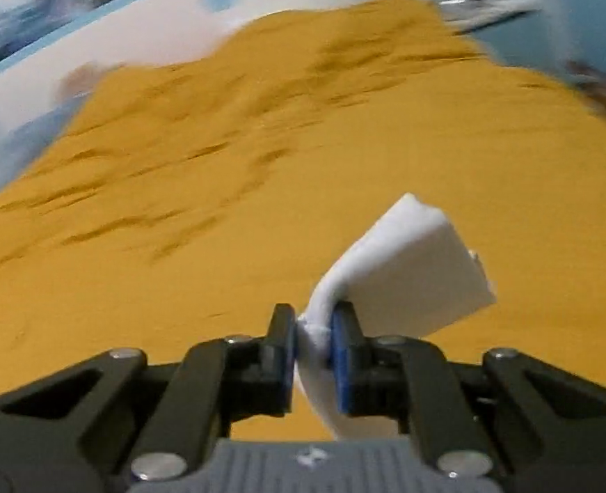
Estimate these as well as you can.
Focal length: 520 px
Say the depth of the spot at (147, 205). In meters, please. 1.014 m.
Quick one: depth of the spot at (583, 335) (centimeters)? 37.9 cm.
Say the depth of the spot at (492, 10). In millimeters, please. 1387 mm.
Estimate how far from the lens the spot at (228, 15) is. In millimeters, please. 1604 mm.
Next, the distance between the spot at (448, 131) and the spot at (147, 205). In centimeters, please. 59.8 cm.
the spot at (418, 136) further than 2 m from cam No.
